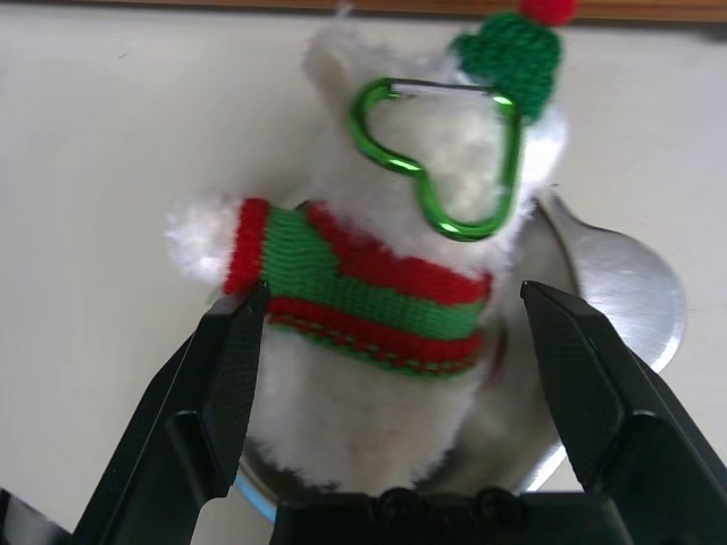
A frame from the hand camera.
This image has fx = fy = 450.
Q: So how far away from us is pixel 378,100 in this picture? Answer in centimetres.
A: Roughly 10.5 cm.
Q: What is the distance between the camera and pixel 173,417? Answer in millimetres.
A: Close to 66 mm.
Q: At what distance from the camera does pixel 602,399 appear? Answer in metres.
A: I'd estimate 0.072 m.
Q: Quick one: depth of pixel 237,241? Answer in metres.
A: Roughly 0.122 m from the viewpoint.
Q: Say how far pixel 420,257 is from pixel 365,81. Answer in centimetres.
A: About 4.6 cm, straight-line.
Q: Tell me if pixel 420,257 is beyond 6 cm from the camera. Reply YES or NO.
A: YES.
